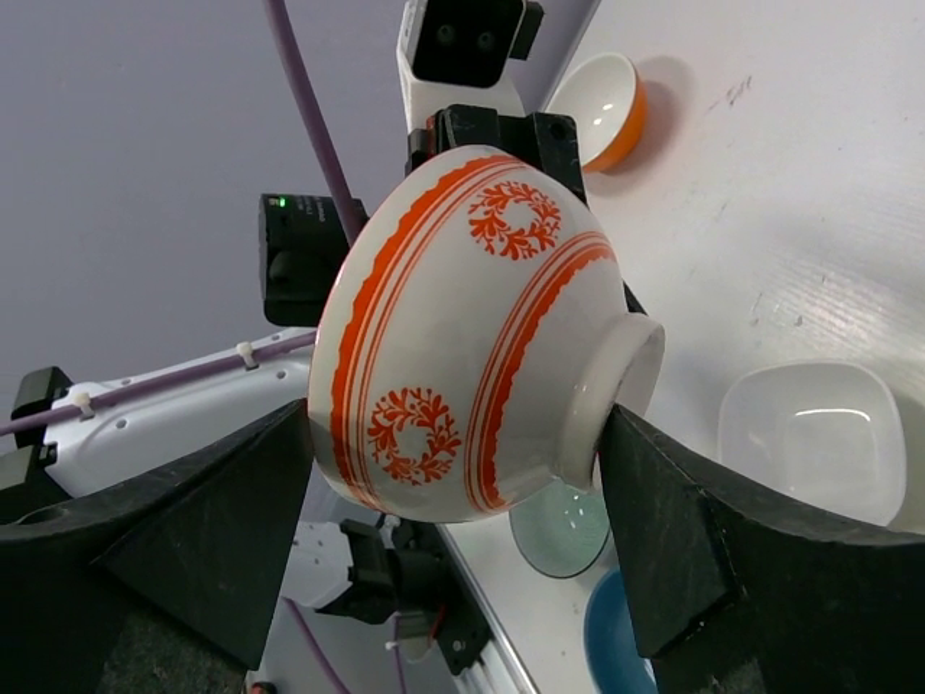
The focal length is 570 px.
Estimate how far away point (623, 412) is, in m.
0.132
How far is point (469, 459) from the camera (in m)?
0.128
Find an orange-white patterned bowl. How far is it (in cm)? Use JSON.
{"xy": [480, 346], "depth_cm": 12.1}
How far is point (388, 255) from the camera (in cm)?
12.2
